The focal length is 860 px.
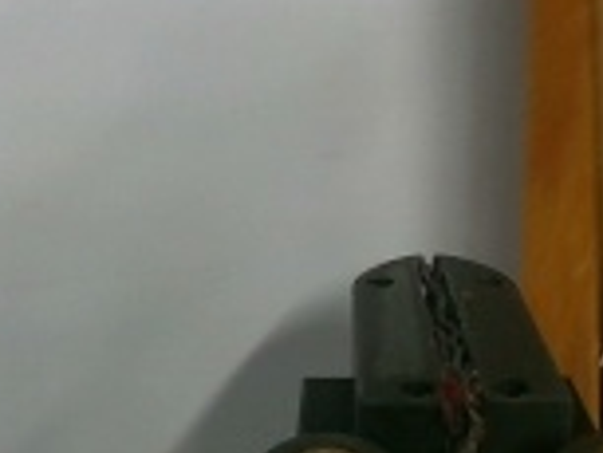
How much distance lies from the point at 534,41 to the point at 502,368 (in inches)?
2.70

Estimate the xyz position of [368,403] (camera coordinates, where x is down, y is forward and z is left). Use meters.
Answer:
(0.016, 0.074, -0.006)

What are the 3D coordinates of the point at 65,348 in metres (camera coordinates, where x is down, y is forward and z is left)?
(0.016, 0.111, 0.030)

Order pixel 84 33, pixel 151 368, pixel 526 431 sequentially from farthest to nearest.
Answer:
pixel 84 33, pixel 151 368, pixel 526 431

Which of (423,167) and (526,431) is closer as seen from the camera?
(526,431)

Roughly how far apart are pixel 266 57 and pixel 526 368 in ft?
0.238

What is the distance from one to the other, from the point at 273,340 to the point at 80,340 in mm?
25

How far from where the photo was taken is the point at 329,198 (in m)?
0.122

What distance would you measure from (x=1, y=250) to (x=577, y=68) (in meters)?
0.083

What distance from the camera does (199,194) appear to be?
12.1 centimetres

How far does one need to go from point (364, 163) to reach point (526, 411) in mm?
60

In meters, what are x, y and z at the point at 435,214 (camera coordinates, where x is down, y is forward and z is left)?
(-0.002, 0.122, -0.019)

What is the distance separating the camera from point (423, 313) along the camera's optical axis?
0.086 meters

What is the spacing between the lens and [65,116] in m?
0.126

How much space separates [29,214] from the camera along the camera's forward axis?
118 mm

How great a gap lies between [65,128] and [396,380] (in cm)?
7.0

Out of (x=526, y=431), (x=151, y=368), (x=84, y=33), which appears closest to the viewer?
(x=526, y=431)

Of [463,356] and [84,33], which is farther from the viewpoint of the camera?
[84,33]

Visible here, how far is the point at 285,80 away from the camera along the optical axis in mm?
131

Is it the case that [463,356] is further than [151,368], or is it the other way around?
[151,368]

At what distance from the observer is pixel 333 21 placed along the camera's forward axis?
136 mm

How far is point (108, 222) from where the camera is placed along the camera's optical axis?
4.68 inches

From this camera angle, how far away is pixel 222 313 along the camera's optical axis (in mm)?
114
